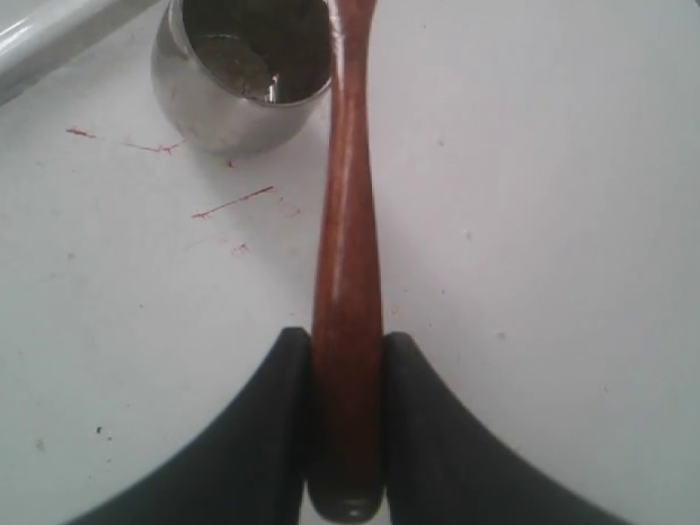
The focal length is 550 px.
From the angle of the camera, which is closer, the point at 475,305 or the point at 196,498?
the point at 196,498

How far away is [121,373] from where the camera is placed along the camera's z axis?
26.1 centimetres

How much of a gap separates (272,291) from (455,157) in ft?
0.512

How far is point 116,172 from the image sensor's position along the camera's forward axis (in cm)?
27.6

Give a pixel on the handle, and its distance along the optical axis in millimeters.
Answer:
(346, 275), 112 millimeters

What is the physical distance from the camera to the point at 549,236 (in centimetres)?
38.6

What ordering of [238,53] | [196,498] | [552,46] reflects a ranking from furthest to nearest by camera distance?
1. [552,46]
2. [238,53]
3. [196,498]

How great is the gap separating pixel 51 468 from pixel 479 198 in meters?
0.279

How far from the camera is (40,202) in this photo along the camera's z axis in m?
0.260

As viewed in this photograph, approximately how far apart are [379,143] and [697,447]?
1.029ft

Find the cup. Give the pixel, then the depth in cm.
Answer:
[236, 72], 27.7 cm

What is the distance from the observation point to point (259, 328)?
0.950 feet

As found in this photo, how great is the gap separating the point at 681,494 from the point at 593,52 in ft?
1.096

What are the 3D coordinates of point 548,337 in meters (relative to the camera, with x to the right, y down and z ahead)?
(0.130, 0.049, 0.368)

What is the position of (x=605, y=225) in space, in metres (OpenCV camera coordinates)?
(0.188, -0.027, 0.411)

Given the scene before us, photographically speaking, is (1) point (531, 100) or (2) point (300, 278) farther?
(1) point (531, 100)

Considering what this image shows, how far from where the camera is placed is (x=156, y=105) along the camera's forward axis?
0.948ft

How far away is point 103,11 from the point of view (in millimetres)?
280

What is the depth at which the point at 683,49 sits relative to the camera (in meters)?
0.500
